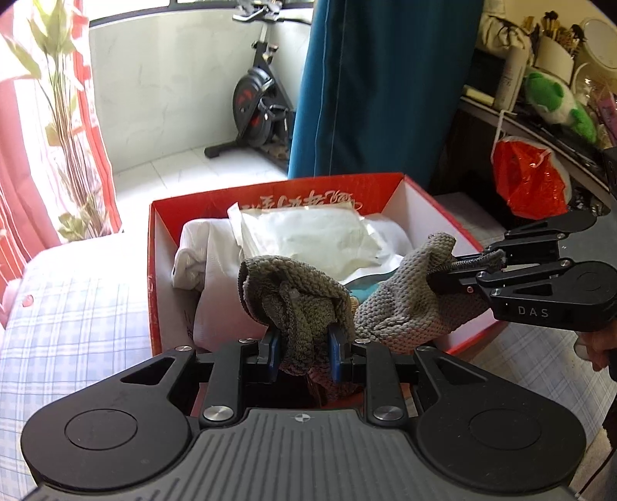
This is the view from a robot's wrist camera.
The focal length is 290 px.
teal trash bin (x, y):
Not in the image
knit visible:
Yes
